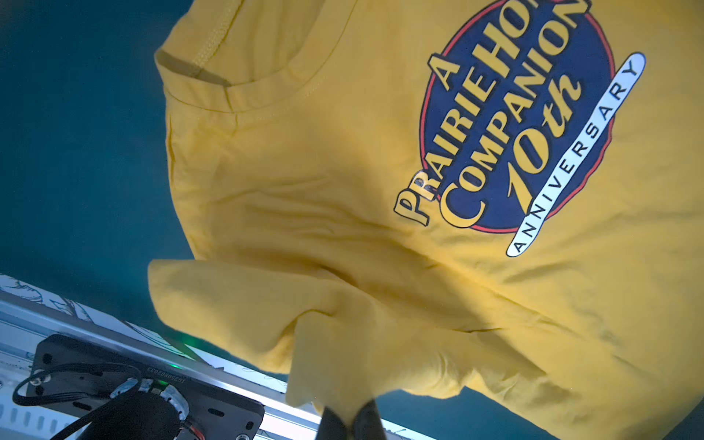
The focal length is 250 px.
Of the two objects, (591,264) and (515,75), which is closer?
(515,75)

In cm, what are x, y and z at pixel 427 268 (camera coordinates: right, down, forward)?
(7.1, 3.3, 22.3)

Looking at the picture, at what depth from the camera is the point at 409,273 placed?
221mm

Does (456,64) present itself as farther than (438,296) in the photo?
No

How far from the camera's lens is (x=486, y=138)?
7.74 inches

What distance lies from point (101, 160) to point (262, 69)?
134mm

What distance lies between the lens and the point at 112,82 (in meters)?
0.17

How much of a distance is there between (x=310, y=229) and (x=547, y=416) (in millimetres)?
347

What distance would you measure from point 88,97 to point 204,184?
9.1 cm

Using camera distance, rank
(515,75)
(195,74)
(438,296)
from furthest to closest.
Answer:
1. (438,296)
2. (515,75)
3. (195,74)

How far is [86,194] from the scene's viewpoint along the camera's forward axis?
0.611 feet

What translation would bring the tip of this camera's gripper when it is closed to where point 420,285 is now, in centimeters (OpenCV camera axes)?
(6.7, -0.4, 13.2)

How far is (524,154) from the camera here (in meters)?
0.20

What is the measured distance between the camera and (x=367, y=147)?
19.1cm

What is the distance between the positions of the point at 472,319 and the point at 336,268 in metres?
0.15

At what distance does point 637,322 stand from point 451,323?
0.700ft

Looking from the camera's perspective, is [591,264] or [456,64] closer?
[456,64]

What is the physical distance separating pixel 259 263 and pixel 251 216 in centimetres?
3.5

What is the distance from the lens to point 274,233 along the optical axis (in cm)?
19.5

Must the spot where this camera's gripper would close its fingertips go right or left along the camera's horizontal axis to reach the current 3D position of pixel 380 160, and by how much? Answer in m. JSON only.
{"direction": "right", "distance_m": 0.026}

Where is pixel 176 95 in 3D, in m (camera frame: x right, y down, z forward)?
(-0.114, -0.083, 0.163)

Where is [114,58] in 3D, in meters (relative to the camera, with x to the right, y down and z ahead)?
(-0.157, -0.108, 0.165)

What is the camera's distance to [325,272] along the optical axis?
0.20m

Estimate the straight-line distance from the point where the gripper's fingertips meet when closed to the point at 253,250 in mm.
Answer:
129

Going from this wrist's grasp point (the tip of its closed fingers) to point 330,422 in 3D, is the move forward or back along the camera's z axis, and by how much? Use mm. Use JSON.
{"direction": "back", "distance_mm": 26}

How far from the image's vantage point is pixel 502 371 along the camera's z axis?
253 mm

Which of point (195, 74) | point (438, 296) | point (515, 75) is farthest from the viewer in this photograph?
point (438, 296)
